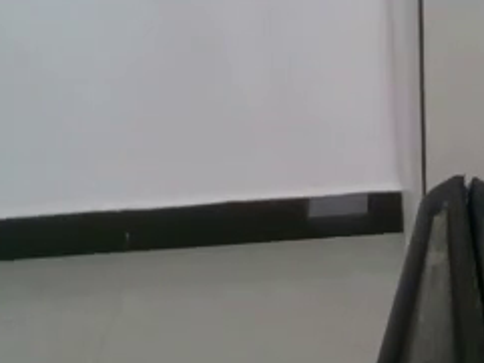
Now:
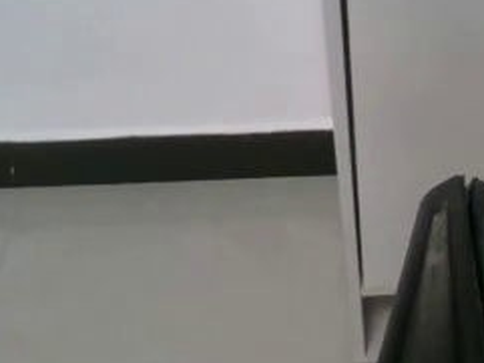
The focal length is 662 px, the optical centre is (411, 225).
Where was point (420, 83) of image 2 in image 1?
[479, 100]
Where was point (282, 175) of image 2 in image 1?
[347, 232]
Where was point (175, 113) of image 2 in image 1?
[265, 180]
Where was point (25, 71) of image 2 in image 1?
[152, 149]
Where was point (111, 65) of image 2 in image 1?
[219, 141]
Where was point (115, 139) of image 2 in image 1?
[215, 204]
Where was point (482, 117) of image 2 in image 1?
out of view
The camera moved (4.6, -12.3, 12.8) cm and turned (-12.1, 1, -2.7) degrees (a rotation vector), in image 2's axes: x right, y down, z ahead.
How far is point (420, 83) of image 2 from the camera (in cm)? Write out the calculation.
In image 1: (479, 100)
Lens distortion: small
Without the rotation = (479, 100) rotated by (12.1, -1, 2.7) degrees = (481, -49)
Disparity in y = -49 - 83 = -132 px
Pixels from centre = -49 - 225 = -274 px
Depth = (focal length * move down - pixels from centre * move ahead) / disparity = (662 * (-12.3) - (-274) * 12.8) / (-132) = (-8142.6 - (-3507.2)) / (-132) = -4635.4 / (-132) = 35.1 cm
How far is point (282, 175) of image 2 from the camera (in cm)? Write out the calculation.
In image 1: (347, 232)
Lens distortion: small
Without the rotation = (347, 232) rotated by (12.1, -1, 2.7) degrees = (337, 87)
Disparity in y = 87 - 175 = -88 px
Pixels from centre = 87 - 225 = -138 px
Depth = (focal length * move down - pixels from centre * move ahead) / disparity = (662 * (-12.3) - (-138) * 12.8) / (-88) = (-8142.6 - (-1766.4)) / (-88) = -6376.2 / (-88) = 72.5 cm
